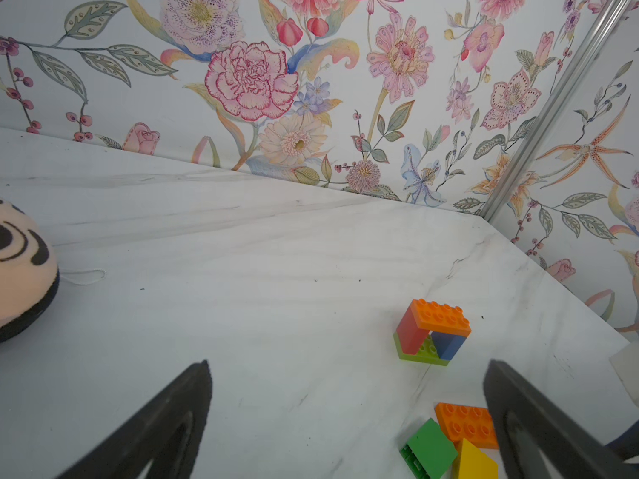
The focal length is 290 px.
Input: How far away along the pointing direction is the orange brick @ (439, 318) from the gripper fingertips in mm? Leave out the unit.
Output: 165
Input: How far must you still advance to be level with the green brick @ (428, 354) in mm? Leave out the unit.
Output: 164
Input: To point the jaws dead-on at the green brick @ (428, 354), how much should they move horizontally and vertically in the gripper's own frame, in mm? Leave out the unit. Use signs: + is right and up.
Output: (90, -190)
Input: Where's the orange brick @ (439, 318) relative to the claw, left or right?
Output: right
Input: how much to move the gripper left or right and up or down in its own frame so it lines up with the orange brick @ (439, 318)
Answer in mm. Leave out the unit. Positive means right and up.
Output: (96, -140)
